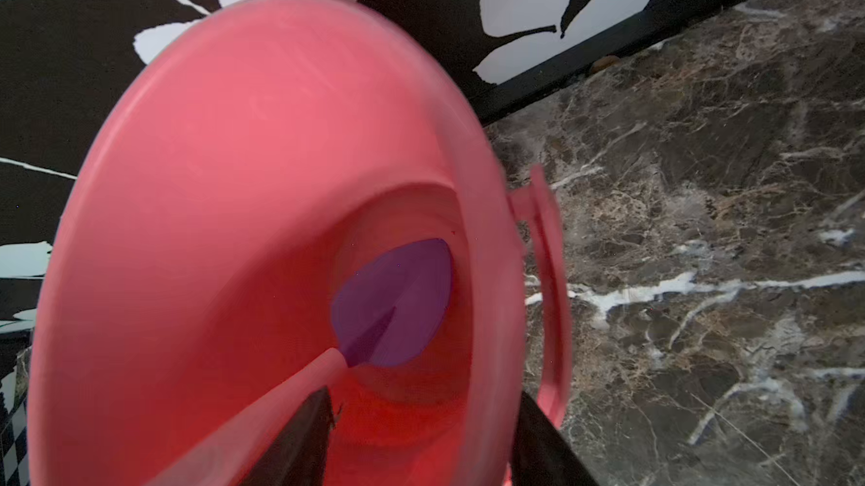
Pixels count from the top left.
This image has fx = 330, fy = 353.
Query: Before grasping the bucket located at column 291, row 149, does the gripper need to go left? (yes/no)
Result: Yes
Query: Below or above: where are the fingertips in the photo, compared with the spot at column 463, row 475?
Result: Above.
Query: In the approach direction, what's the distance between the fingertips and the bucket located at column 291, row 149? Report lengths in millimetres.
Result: 109 mm forward.
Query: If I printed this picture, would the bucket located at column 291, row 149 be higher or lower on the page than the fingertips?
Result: Higher.
